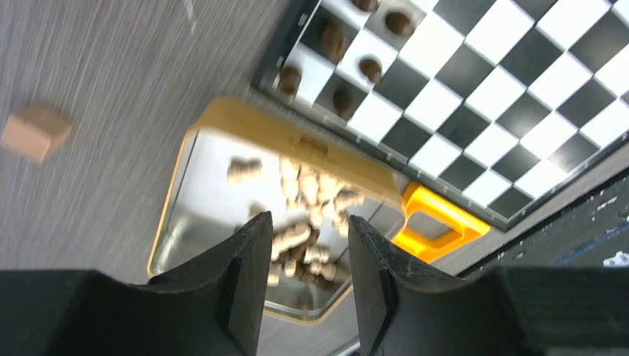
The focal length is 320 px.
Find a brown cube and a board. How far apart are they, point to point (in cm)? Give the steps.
Brown cube: pixel (38, 130), depth ~ 24.6 cm
Board: pixel (490, 113), depth ~ 24.6 cm
Gap across the image ~ 35.0 cm
Depth gap = 24.6 - 24.6 = 0.0 cm
Straight-line distance = sqrt(gap across the image**2 + depth gap**2) = sqrt(35.0**2 + 0.0**2) = 35.0 cm
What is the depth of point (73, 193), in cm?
31.7
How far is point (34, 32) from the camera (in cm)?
23.1
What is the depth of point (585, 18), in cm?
20.8
